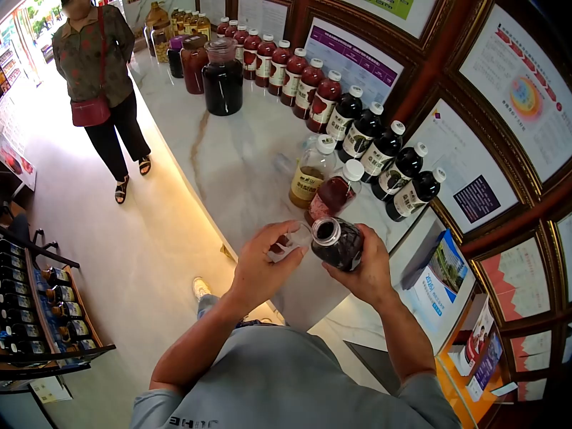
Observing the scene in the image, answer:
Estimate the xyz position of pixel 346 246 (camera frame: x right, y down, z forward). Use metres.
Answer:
(0.101, 0.053, 0.353)

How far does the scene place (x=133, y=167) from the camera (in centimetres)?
136.7

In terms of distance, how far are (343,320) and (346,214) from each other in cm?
60.9

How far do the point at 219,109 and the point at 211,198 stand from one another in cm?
36.5

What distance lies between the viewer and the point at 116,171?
1.221 m

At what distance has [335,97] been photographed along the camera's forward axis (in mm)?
593

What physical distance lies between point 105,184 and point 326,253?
4.931 ft

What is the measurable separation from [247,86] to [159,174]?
1.001 m

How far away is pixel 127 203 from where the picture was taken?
1.314m

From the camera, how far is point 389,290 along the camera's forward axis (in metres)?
0.334

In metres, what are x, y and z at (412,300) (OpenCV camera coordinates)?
(0.380, 0.256, 0.540)

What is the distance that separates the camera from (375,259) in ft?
1.077

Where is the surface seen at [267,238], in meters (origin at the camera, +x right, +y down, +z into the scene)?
(-0.025, 0.032, 0.293)

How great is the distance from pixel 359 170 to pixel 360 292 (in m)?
0.219

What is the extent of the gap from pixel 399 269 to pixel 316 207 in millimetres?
337

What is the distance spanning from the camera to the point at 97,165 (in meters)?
1.051

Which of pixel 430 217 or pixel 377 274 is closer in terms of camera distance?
pixel 377 274

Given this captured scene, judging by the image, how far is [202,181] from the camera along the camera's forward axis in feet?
2.013

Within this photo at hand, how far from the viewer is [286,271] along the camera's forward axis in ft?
0.972
